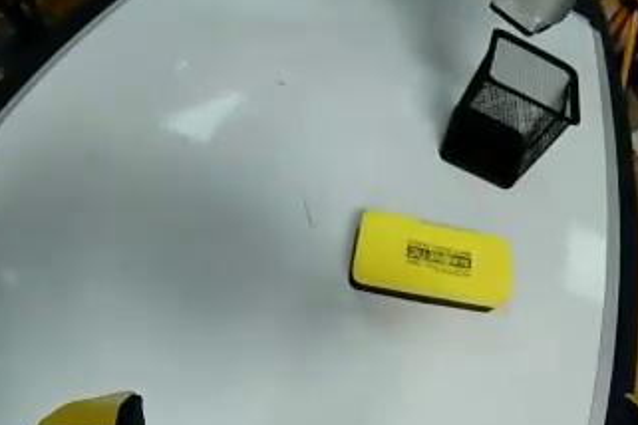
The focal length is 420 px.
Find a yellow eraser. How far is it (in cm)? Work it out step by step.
Position in the image: (406, 257)
Edge pixels: (356, 247), (512, 278)
Span in pixels = sqrt((512 - 356)^2 + (278 - 247)^2) = 159 px
Physical span ≈ 10.9 cm
Distance = focal length * physical span / span in pixels = 420 * 10.9 / 159 = 28.8 cm
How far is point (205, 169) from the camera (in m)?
0.290
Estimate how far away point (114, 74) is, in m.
0.310
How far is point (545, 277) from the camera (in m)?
0.318
